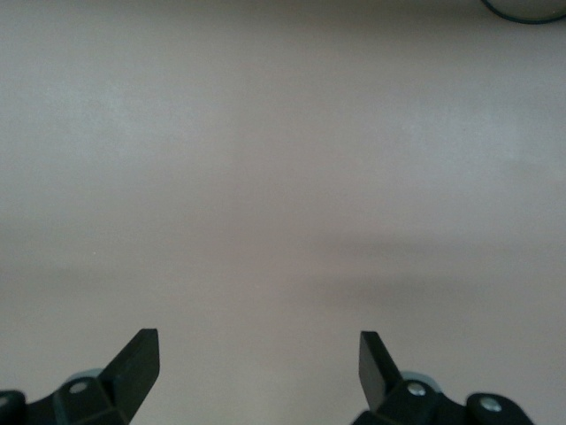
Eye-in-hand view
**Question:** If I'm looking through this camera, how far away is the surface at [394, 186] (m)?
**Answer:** Its depth is about 0.580 metres.

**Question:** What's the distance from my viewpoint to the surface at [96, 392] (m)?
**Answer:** Around 0.106 metres.

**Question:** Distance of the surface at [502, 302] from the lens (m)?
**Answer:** It's about 0.619 metres away.

